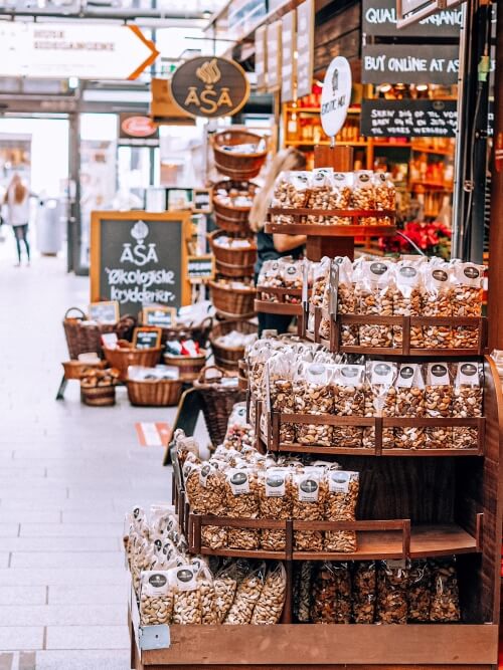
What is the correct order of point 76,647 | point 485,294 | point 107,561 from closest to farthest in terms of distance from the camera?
1. point 76,647
2. point 107,561
3. point 485,294

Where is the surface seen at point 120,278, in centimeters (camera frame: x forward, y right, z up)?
(1012, -114, 49)

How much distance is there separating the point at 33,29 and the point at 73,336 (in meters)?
5.12

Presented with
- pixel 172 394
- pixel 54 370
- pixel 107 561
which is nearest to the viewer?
pixel 107 561

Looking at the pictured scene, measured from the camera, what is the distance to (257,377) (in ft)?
12.8

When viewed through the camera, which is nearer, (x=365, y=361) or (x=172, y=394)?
(x=365, y=361)

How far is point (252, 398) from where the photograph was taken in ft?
13.0

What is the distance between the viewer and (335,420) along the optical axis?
3432 millimetres

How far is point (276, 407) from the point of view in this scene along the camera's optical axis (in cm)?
351

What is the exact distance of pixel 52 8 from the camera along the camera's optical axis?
15539 millimetres

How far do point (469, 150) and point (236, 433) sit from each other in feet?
6.53

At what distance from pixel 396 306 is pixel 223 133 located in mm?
6176

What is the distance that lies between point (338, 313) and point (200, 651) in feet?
3.46

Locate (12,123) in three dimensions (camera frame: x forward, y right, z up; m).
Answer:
(29.23, -5.98, 5.31)

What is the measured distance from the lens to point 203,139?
13.9 meters

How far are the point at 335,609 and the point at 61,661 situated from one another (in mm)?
1173

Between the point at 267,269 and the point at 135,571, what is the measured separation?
1890 millimetres

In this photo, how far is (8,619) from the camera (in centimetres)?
458

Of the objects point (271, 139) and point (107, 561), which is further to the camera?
point (271, 139)

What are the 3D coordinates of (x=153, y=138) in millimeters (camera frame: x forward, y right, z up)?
(20312, -1704, 3426)

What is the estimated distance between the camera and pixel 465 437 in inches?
137

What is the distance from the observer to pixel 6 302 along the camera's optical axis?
625 inches

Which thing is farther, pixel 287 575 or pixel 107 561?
pixel 107 561
